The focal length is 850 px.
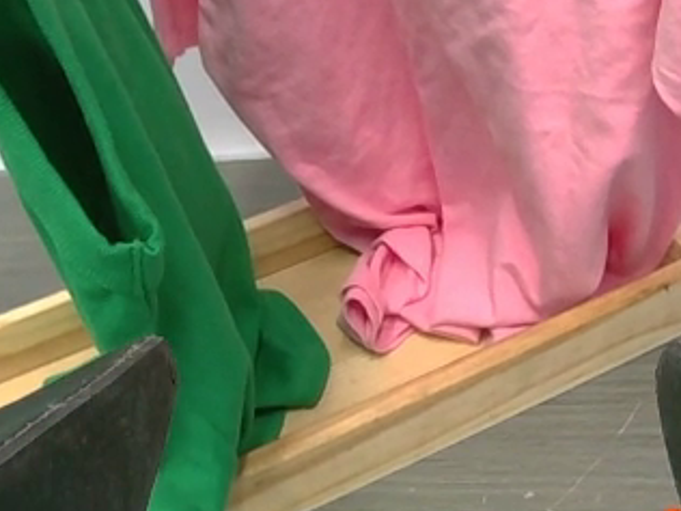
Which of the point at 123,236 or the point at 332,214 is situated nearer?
the point at 123,236

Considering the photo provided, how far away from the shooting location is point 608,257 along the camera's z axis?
50.6 cm

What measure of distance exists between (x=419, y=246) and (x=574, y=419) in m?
0.168

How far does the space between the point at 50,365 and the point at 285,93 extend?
27.9 centimetres

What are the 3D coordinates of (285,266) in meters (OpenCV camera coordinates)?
(-0.041, 0.008, 0.670)

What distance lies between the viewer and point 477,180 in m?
0.556

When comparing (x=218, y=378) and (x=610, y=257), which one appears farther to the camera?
(x=610, y=257)

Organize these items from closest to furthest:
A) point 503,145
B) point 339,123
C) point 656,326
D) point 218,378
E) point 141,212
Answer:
1. point 141,212
2. point 218,378
3. point 503,145
4. point 656,326
5. point 339,123

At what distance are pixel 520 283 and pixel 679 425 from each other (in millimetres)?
406

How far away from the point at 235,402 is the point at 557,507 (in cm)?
19.0

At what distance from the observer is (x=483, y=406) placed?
505 millimetres

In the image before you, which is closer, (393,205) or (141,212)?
(141,212)

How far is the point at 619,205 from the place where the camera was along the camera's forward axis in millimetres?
463

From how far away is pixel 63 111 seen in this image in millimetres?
319

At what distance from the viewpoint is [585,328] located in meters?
0.499

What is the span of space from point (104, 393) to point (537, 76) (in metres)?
0.359

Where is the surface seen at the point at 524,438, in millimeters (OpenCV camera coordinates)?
(112, 111, 503)

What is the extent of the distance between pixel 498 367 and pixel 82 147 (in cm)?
27.2

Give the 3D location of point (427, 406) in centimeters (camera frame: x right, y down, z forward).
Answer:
(5.1, 8.7, 48.7)

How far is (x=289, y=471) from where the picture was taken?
0.480 m

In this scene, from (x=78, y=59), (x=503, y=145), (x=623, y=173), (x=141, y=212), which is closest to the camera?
(x=78, y=59)

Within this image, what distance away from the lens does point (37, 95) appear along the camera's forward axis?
31.3 cm

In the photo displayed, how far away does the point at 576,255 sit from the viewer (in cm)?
48.5
